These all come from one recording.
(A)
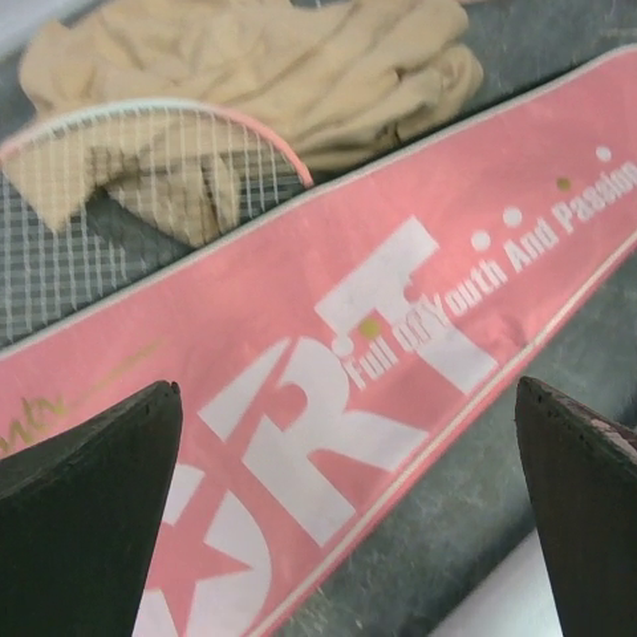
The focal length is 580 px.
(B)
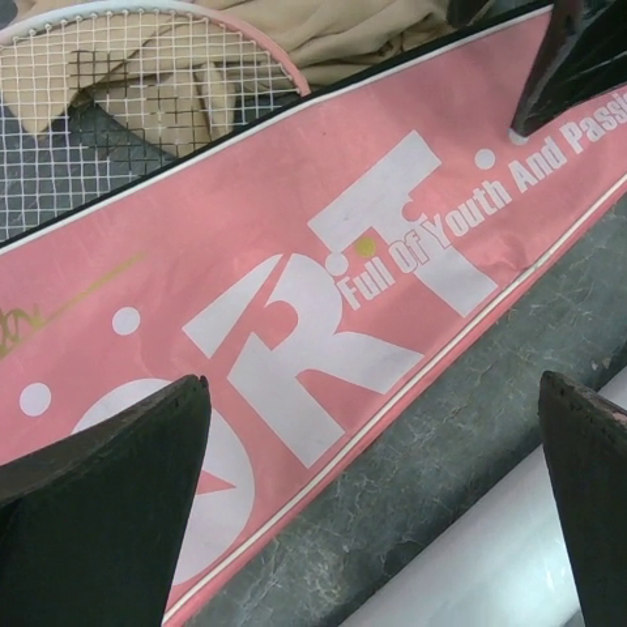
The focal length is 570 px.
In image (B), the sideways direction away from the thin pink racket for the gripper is right.
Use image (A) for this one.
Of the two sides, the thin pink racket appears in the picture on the left.
